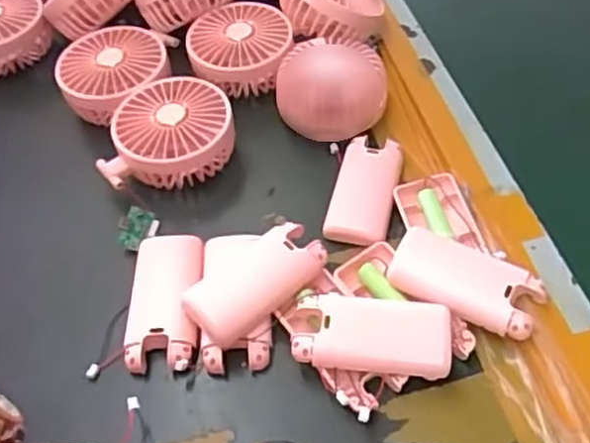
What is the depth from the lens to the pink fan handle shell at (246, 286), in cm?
43.7
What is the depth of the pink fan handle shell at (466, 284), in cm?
42.9
